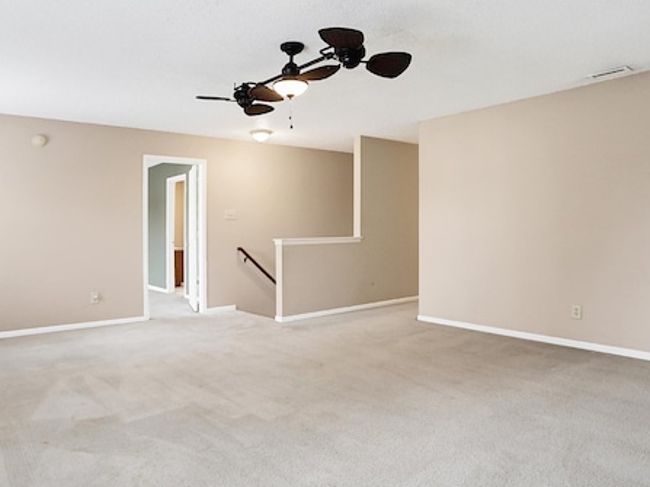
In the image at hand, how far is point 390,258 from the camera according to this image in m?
7.32

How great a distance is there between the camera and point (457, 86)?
4.54 m

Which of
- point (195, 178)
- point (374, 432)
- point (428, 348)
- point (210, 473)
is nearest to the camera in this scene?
point (210, 473)

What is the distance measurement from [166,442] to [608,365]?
351cm

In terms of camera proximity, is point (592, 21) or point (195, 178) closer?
point (592, 21)

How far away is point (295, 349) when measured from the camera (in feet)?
15.4

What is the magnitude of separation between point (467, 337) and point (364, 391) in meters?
2.05

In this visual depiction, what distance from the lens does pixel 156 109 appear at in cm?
505

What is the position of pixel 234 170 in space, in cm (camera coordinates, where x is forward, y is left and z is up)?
(690, 128, 103)

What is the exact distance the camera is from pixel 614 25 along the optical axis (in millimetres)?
3224

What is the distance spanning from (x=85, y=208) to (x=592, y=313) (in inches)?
212

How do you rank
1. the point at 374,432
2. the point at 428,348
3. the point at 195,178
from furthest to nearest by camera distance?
the point at 195,178 → the point at 428,348 → the point at 374,432

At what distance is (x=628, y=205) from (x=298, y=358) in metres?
3.13

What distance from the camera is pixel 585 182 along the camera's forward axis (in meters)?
4.71

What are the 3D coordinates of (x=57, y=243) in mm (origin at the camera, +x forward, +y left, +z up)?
(5421, 3024, 0)

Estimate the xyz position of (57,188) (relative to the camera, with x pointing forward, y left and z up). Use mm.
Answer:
(5391, 3017, 623)

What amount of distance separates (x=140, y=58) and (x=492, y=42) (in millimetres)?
2507

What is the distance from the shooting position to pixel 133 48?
11.0 feet

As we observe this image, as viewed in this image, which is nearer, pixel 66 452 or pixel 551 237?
pixel 66 452

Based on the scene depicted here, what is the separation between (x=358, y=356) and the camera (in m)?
4.45

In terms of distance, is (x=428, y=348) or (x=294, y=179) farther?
(x=294, y=179)

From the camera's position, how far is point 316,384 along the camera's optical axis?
12.1 feet

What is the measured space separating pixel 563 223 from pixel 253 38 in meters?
3.38
